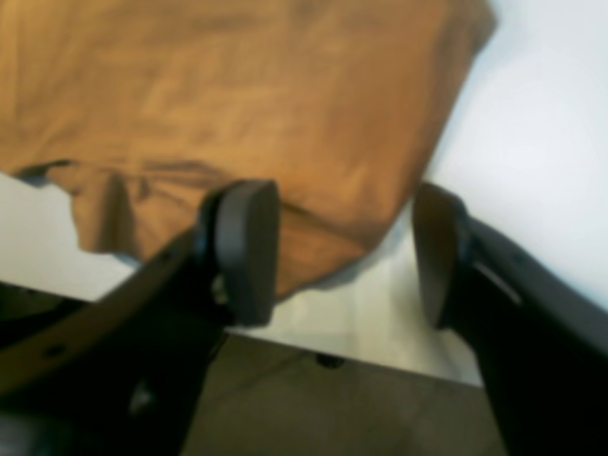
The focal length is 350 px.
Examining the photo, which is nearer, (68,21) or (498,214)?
(498,214)

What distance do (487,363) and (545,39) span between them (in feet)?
0.421

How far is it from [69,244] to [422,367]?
0.245m

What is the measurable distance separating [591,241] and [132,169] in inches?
9.21

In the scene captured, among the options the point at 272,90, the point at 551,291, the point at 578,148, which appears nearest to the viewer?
the point at 551,291

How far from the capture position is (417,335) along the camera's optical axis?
0.170 meters

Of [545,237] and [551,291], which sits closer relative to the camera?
[551,291]

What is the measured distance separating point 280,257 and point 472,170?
0.103 metres

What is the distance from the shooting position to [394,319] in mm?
174

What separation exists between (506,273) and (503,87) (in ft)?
0.345

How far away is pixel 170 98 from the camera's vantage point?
0.660 ft

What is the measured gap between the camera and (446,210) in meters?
0.086

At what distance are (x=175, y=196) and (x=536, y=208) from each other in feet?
0.600

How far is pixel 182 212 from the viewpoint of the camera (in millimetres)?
205

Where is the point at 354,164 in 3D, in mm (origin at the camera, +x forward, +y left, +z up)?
(159, -24, 29)

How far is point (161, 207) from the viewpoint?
20.9cm

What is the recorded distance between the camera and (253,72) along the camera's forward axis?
178 mm

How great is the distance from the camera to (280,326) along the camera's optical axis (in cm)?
20.1

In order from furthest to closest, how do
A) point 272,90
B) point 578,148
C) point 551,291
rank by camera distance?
point 272,90, point 578,148, point 551,291

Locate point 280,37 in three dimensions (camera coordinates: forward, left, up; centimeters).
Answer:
(16.8, 1.0, 9.1)

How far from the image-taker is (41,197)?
259 millimetres

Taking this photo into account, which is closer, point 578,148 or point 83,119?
point 578,148

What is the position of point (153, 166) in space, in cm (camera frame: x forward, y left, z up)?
(20.5, 8.3, 3.5)
